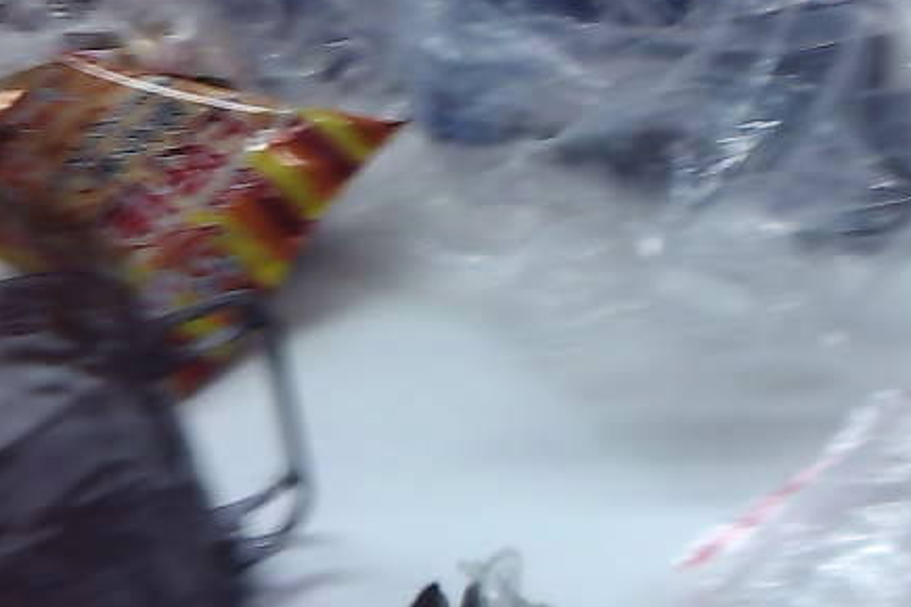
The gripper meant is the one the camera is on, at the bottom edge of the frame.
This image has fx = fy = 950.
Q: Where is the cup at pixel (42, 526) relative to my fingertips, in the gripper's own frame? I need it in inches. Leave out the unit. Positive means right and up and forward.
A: [-3.8, -3.0, 2.9]
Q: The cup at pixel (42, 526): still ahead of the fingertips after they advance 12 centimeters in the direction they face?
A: no
